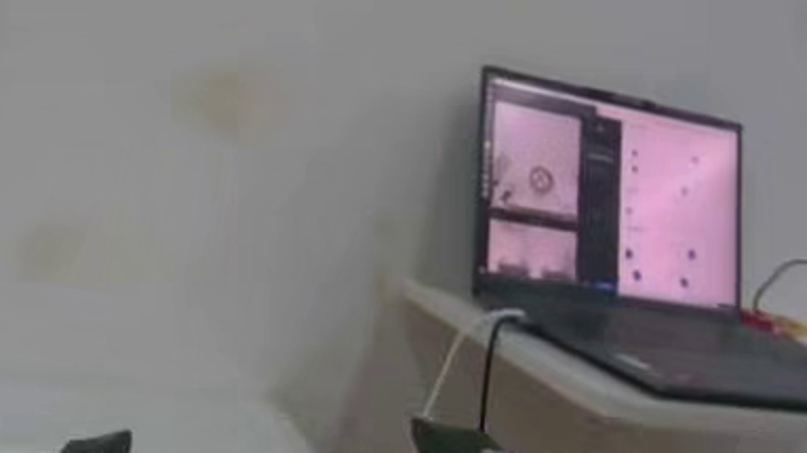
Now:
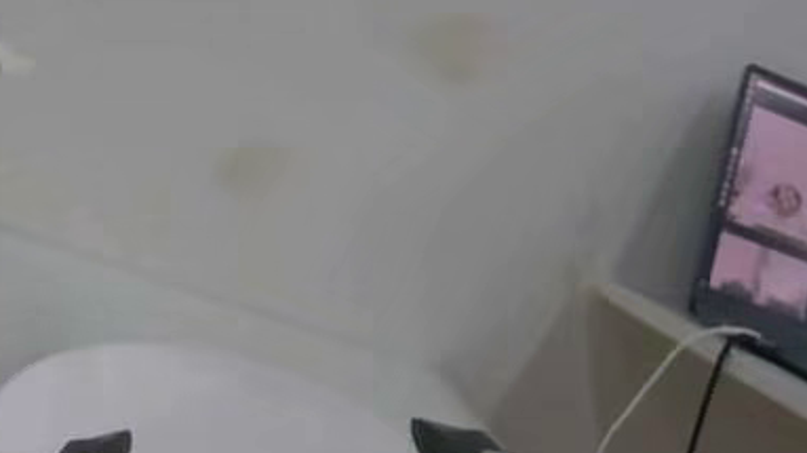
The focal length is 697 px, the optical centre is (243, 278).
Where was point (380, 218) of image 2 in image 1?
[186, 266]
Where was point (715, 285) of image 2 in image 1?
[493, 268]
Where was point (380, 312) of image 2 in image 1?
[208, 354]
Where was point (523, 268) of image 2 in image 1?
[333, 284]
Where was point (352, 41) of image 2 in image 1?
[121, 106]
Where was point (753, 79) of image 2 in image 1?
[490, 77]
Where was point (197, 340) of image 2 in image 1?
[12, 429]
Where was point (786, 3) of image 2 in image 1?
[506, 5]
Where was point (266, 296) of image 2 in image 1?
[93, 363]
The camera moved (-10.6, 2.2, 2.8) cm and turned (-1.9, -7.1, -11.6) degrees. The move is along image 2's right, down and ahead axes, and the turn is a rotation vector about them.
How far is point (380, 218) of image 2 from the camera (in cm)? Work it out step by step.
Same point in image 1: (186, 266)
Lens distortion: small
Without the rotation = (186, 266) rotated by (1.9, 7.1, 11.6) degrees = (278, 241)
Parallax in x = 278 - 380 = -102 px
Pixels from centre = 278 - 243 = 35 px
Depth = (focal length · move right - pixels from centre · move ahead) / parallax = (697 · (-10.6) - 35 · 2.8) / (-102) = (-7388.2 - 98) / (-102) = -7486.2 / (-102) = 73.4 cm
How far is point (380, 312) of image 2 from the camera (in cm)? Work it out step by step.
Same point in image 1: (208, 354)
Lens distortion: small
Without the rotation = (208, 354) rotated by (1.9, 7.1, 11.6) degrees = (282, 331)
Parallax in x = 282 - 380 = -98 px
Pixels from centre = 282 - 243 = 39 px
Depth = (focal length · move right - pixels from centre · move ahead) / parallax = (697 · (-10.6) - 39 · 2.8) / (-98) = (-7388.2 - 109.2) / (-98) = -7497.4 / (-98) = 76.5 cm
